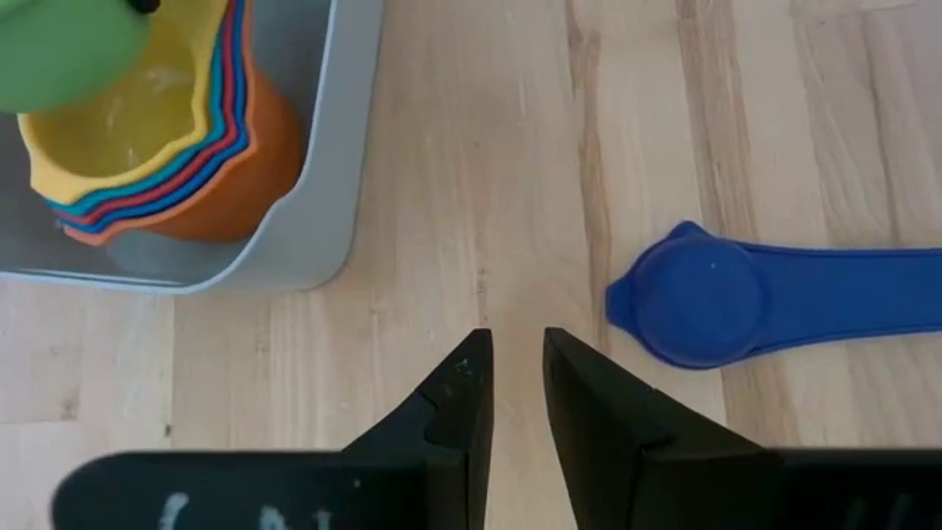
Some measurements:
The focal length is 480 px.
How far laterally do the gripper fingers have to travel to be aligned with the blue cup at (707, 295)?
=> right 2.8 inches
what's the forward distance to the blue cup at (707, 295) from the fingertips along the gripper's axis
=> 2.3 inches
